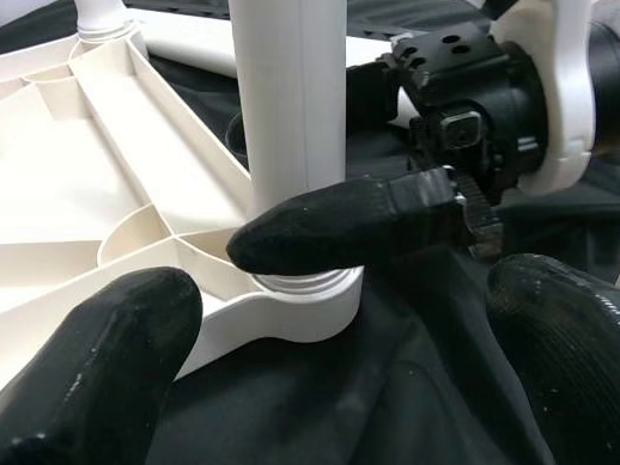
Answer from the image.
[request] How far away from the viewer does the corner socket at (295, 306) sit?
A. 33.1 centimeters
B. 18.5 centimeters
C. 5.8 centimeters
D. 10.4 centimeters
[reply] B
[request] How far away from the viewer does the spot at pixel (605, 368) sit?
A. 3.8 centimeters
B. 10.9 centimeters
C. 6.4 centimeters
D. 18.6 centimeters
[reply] C
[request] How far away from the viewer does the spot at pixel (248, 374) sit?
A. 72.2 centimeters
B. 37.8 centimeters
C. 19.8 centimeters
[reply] C
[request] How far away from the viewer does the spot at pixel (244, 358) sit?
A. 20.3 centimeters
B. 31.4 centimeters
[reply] A
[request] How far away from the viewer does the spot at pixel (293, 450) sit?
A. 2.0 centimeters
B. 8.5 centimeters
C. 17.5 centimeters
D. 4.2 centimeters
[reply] C
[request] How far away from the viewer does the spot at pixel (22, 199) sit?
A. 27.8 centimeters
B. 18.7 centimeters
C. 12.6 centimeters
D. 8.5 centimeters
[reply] A
